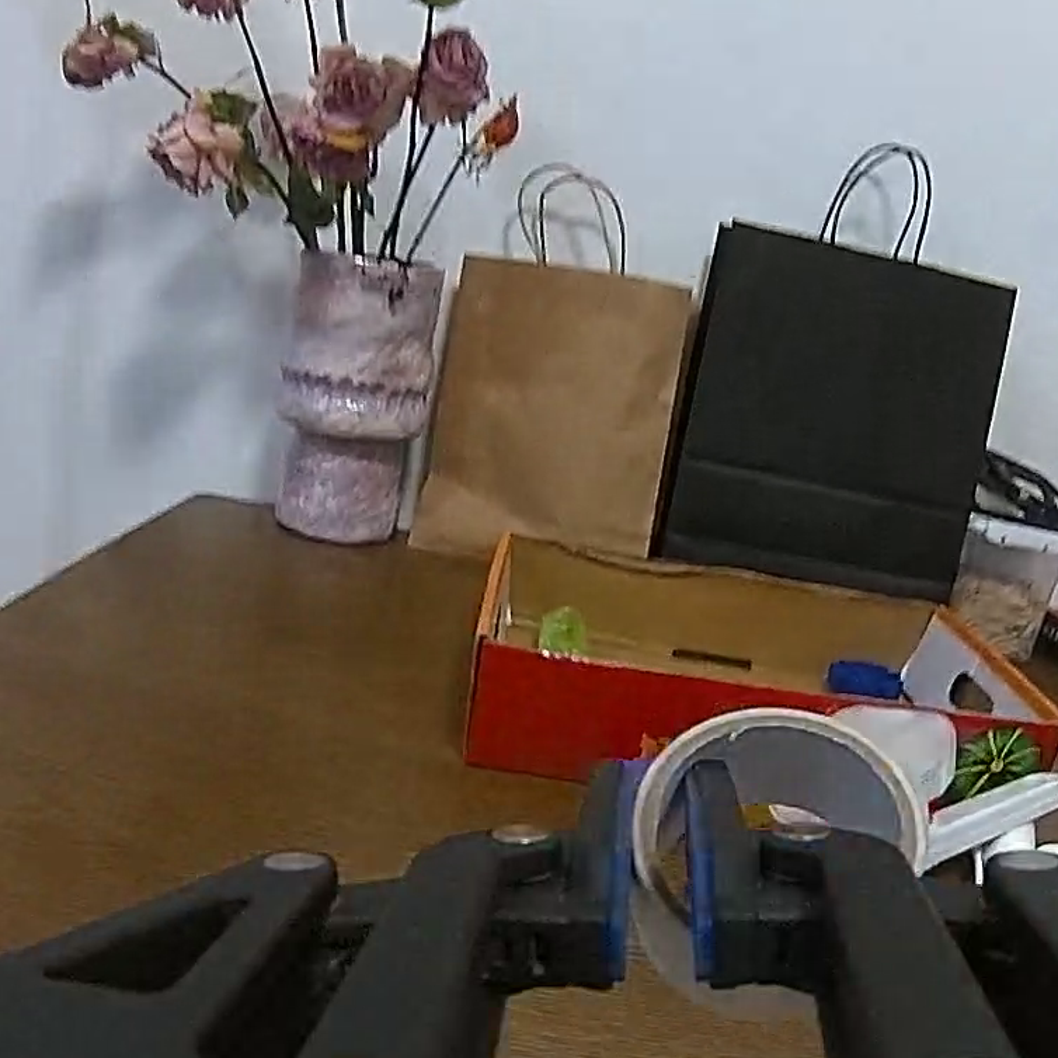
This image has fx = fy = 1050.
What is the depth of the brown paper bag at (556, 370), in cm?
92.4
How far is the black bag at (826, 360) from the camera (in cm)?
87.8
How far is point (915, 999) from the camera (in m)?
0.07
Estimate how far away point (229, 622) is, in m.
0.63
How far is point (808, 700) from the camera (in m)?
0.52
